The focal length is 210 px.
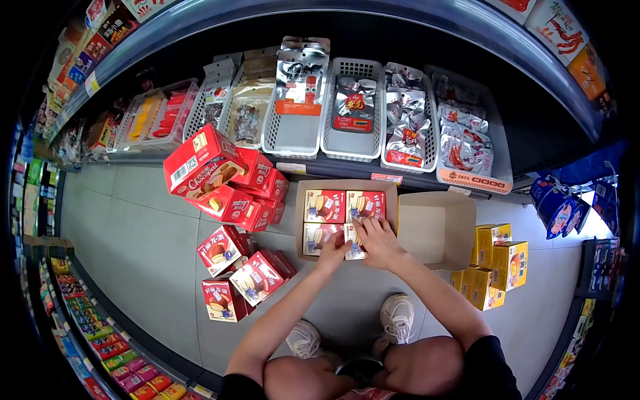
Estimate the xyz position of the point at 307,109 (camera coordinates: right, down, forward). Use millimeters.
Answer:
(-33, -219, 458)

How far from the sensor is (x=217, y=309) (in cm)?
40.5

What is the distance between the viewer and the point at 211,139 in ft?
0.867

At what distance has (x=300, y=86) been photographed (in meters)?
0.424

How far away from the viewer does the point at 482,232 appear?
1.337 feet

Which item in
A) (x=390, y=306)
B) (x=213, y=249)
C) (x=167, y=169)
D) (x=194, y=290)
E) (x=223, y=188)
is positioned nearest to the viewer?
(x=167, y=169)

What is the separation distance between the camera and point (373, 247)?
396 mm

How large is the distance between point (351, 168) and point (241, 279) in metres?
0.352

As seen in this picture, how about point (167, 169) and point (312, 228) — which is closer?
point (167, 169)

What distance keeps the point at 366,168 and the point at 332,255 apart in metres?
0.201

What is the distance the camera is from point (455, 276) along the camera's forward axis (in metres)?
0.517

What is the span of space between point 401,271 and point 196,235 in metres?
0.650

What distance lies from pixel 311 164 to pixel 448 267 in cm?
48.7

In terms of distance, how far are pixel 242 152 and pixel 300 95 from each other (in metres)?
0.198

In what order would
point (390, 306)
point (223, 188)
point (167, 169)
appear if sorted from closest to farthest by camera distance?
point (167, 169), point (223, 188), point (390, 306)

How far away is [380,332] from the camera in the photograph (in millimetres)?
527

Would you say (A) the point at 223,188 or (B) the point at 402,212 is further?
(B) the point at 402,212

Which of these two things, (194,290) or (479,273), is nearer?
(479,273)

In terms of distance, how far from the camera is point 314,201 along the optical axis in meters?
0.546

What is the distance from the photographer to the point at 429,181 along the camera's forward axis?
17.01 inches

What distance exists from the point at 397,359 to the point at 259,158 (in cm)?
42.7

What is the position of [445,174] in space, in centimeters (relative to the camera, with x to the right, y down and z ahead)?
(25.9, -5.4, 36.8)

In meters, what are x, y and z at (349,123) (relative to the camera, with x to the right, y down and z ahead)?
(0.068, -0.182, 0.462)
